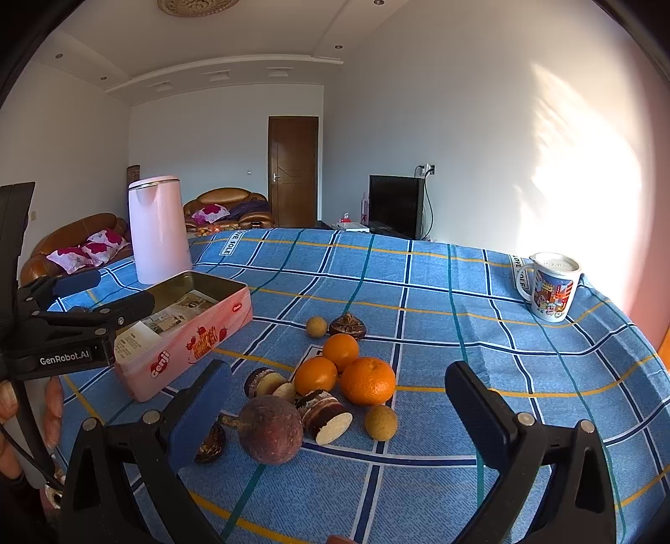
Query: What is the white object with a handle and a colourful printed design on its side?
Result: It is a mug.
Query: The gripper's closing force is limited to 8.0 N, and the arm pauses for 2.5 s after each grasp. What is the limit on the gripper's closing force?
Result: The gripper's closing force is limited to 8.0 N.
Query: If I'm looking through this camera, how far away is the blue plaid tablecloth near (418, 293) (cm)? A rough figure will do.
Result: about 41 centimetres
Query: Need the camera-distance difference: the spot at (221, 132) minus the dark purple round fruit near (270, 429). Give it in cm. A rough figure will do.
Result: about 323 centimetres
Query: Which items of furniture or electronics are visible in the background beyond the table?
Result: Leather sofas, cushions and a television.
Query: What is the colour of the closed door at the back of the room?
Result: The closed door is brown.
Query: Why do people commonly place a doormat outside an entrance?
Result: People place a doormat there so that dirt and moisture can be wiped from shoes before entering.
